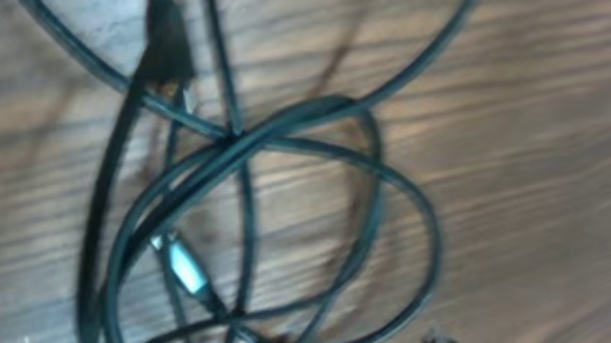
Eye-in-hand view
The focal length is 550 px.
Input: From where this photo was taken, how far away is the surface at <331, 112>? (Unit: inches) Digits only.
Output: 8.6
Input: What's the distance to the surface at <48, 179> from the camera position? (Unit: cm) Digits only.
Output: 17.6
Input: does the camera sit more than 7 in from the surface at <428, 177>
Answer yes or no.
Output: Yes
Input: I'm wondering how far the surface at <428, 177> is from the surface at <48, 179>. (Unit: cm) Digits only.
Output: 15.4
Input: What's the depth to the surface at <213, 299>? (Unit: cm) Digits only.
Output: 21.0
